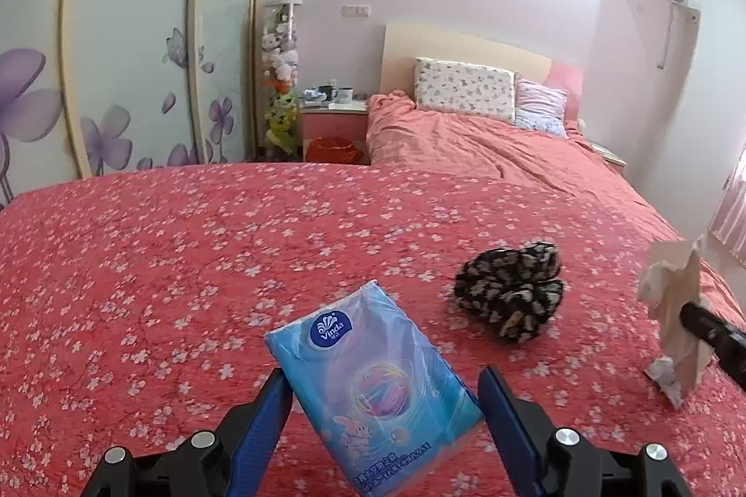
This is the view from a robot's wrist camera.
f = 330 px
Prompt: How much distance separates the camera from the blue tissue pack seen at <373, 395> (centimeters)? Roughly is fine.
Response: Around 10 cm.

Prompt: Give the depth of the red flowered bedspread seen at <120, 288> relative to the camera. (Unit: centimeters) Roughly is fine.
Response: Looks like 21 cm.

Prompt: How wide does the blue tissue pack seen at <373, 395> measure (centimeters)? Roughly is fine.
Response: Maybe 5 cm.

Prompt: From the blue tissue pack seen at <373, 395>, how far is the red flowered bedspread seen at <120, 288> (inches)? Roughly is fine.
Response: approx 9 in

